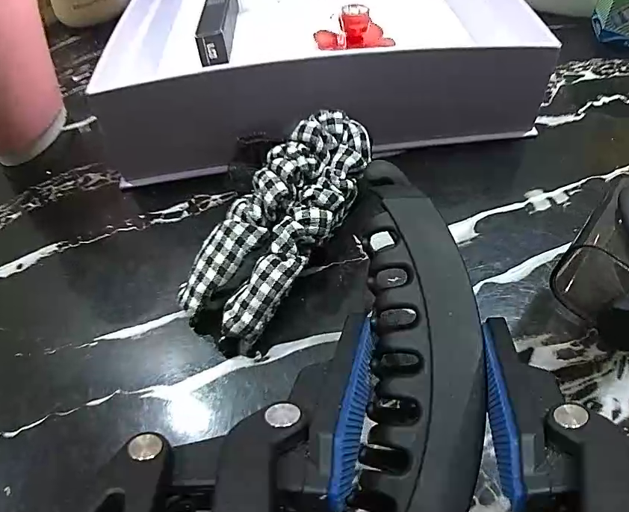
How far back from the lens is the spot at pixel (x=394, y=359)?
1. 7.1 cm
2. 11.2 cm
2. 11.2 cm
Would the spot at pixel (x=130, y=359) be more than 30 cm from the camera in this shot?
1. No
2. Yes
1. No
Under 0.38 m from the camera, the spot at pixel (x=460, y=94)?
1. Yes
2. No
1. Yes
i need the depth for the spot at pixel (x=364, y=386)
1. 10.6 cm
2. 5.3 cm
1. 10.6 cm
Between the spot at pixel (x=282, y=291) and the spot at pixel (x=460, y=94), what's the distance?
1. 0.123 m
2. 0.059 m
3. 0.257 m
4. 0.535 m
1. 0.123 m
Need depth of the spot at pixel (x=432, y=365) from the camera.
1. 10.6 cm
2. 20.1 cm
1. 10.6 cm
